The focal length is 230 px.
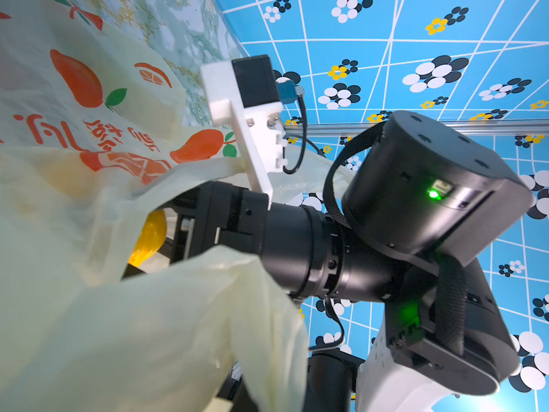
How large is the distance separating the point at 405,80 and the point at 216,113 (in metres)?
0.678

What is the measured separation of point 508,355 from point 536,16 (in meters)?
0.627

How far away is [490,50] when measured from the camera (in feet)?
1.626

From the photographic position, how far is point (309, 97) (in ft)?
2.442

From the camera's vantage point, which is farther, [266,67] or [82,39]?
[82,39]

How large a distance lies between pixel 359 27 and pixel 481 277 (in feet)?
1.761

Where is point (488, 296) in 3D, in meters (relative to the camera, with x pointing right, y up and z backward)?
(0.129, -0.051, -0.143)

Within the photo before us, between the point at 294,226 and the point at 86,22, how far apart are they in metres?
0.250

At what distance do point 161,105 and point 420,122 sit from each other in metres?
0.242

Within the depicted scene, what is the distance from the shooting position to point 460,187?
10.3 centimetres

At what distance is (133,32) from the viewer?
0.978ft

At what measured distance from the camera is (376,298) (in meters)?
0.164

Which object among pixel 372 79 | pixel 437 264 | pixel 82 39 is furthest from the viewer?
pixel 372 79

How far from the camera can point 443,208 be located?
0.110m

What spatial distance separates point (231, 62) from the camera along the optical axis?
132 millimetres

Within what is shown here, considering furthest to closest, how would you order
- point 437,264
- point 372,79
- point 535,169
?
point 535,169, point 372,79, point 437,264

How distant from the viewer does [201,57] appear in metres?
0.422

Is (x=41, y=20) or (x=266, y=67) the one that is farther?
(x=41, y=20)

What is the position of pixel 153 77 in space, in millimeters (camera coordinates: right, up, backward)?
(-133, 132, -244)

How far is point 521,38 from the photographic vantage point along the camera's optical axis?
18.16 inches

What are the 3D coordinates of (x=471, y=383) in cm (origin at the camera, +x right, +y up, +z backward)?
(10.6, -9.0, -13.1)

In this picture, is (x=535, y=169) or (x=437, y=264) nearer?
(x=437, y=264)
